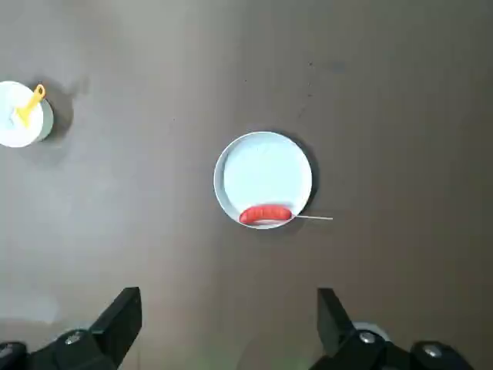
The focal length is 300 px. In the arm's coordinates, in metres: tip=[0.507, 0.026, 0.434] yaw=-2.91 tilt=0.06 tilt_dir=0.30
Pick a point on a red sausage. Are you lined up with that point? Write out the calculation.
Red sausage: at (256, 213)
Going straight down, the gripper lands at: (257, 188)
Error right in the picture ≈ -0.002 m
Error up in the picture ≈ -0.046 m
Picture right, in the arm's axes = (cos(yaw), sin(yaw)) = (cos(-2.91), sin(-2.91)) = (-0.973, -0.230)
Picture up, in the arm's axes = (-sin(yaw), cos(yaw)) = (0.230, -0.973)
Move = error right · picture right + error up · picture up = -0.002 · (-0.973, -0.230) + (-0.046) · (0.230, -0.973) = (-0.009, 0.045) m
New position = tip + move = (0.507, 0.026) + (-0.009, 0.045) = (0.498, 0.071) m
Distance to move = √((-0.009)² + 0.045²) = 0.046 m
Lined up (within 0.02 m)? 0.046 ≥ 0.02, so no
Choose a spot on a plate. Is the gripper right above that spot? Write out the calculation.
Plate: at (263, 169)
Going straight down, the gripper lands at: (257, 188)
Error right in the picture ≈ 0.011 m
Error up in the picture ≈ 0.037 m
Picture right, in the arm's axes = (cos(yaw), sin(yaw)) = (cos(-2.91), sin(-2.91)) = (-0.973, -0.230)
Picture up, in the arm's axes = (-sin(yaw), cos(yaw)) = (0.230, -0.973)
Move = error right · picture right + error up · picture up = 0.011 · (-0.973, -0.230) + 0.037 · (0.230, -0.973) = (-0.002, -0.039) m
New position = tip + move = (0.507, 0.026) + (-0.002, -0.039) = (0.505, -0.013) m
Distance to move = √((-0.002)² + (-0.039)²) = 0.039 m
Lined up (within 0.02 m)? 0.039 ≥ 0.02, so no
